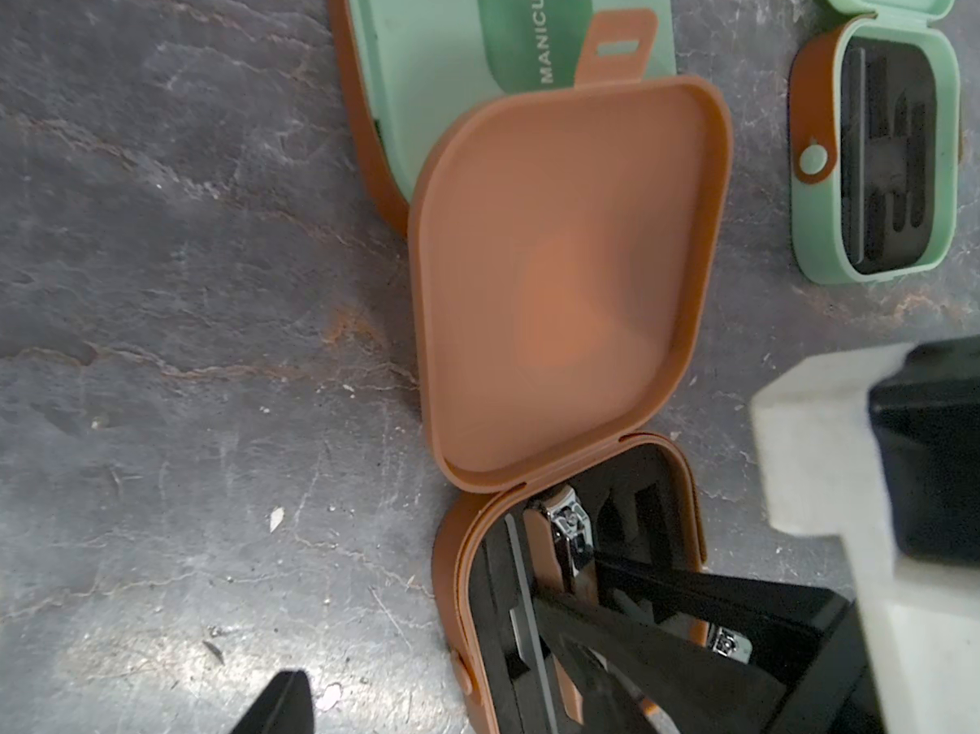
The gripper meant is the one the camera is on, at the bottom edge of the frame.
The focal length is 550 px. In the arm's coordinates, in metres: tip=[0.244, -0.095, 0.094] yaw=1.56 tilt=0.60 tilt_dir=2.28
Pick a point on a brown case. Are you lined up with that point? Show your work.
Brown case: pixel (573, 186)
Where the gripper would land if lowered straight down: (317, 549)
Error right in the image ≈ 0.062 m
Error up in the image ≈ 0.100 m
Image right, in the arm's axes = (cos(yaw), sin(yaw)) = (cos(1.56), sin(1.56)) = (0.011, 1.000)
Image up, in the arm's axes = (-sin(yaw), cos(yaw)) = (-1.000, 0.011)
Move = error right × image right + error up × image up = 0.062 × (0.011, 1.000) + 0.100 × (-1.000, 0.011) = (-0.099, 0.063) m
Target = tip + move = (0.244, -0.095) + (-0.099, 0.063) = (0.145, -0.032) m
Distance to move = √((-0.099)² + 0.063²) = 0.117 m
Lined up (within 0.02 m)? 0.117 ≥ 0.02, so no
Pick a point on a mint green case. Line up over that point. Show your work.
Mint green case: pixel (474, 3)
Where the gripper would land if lowered straight down: (317, 549)
Error right in the image ≈ 0.038 m
Error up in the image ≈ 0.145 m
Image right, in the arm's axes = (cos(yaw), sin(yaw)) = (cos(1.56), sin(1.56)) = (0.011, 1.000)
Image up, in the arm's axes = (-sin(yaw), cos(yaw)) = (-1.000, 0.011)
Move = error right × image right + error up × image up = 0.038 × (0.011, 1.000) + 0.145 × (-1.000, 0.011) = (-0.145, 0.040) m
Target = tip + move = (0.244, -0.095) + (-0.145, 0.040) = (0.099, -0.055) m
Distance to move = √((-0.145)² + 0.040²) = 0.150 m
Already lined up (within 0.02 m)? 0.150 ≥ 0.02, so no
